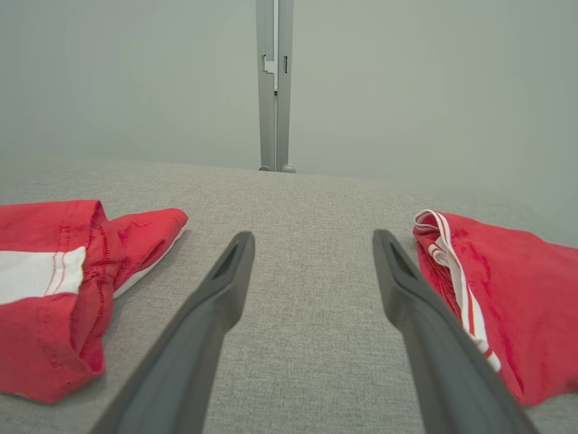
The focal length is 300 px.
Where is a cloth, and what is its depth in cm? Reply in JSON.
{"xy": [27, 266], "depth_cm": 17.5}
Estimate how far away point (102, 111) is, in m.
0.752
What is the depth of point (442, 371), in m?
0.061
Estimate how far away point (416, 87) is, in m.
0.678
